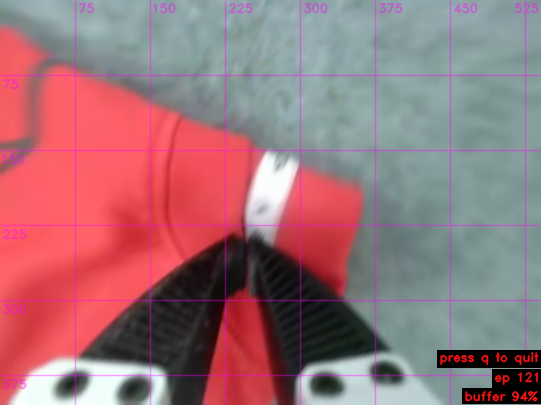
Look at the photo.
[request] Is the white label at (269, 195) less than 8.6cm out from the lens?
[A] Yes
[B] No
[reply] [B] No
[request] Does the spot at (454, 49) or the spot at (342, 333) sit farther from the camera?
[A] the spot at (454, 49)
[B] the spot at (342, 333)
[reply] [A] the spot at (454, 49)
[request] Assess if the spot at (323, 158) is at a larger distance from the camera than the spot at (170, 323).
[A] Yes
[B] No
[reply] [A] Yes
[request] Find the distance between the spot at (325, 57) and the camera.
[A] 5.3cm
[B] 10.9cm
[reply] [B] 10.9cm
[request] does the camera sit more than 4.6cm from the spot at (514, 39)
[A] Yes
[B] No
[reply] [A] Yes
